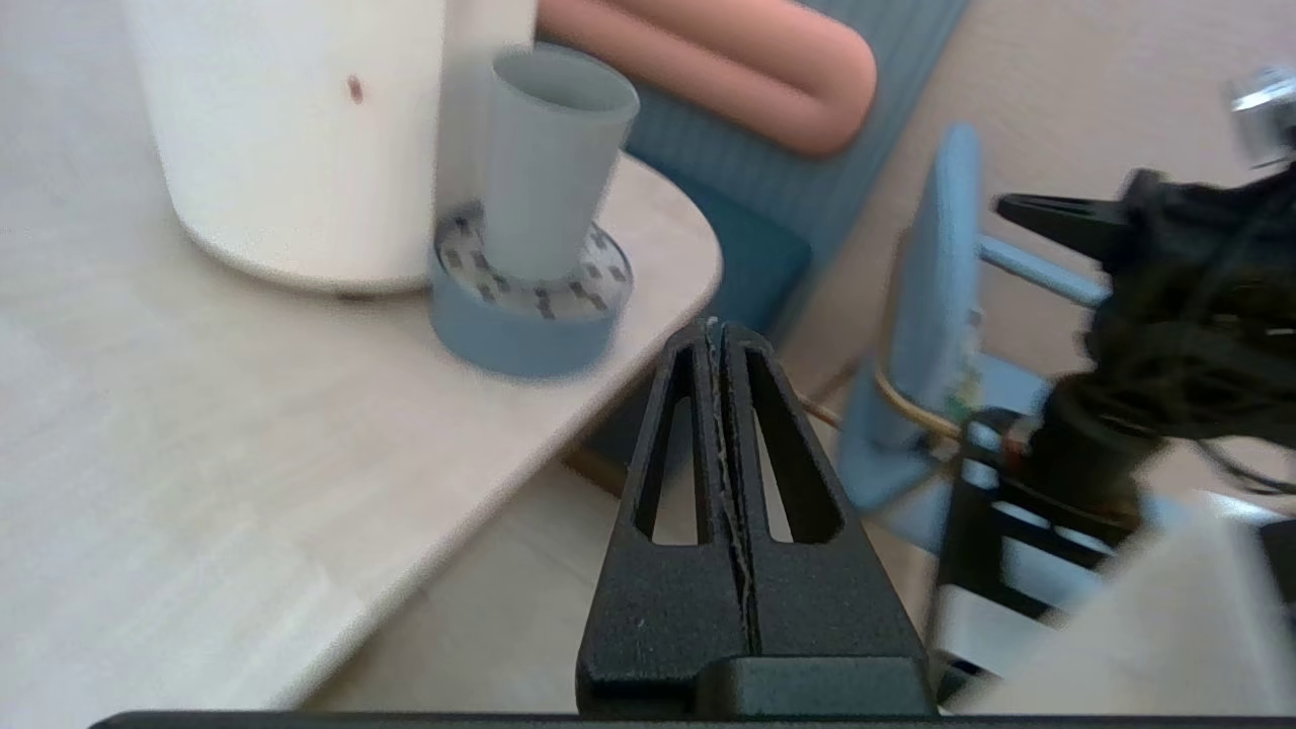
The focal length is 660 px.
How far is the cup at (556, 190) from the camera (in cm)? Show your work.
Actual span ≈ 12.6 cm
Edge pixels: (550, 279), (568, 49)
Apparent span = √((568 - 550)² + (279 - 49)²) = 231 px
Distance from the camera = focal length · actual span / apparent span = 660 · 12.6 / 231 = 36.0 cm
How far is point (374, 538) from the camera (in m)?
0.306
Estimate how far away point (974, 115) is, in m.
1.117
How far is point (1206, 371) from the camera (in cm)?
39.1
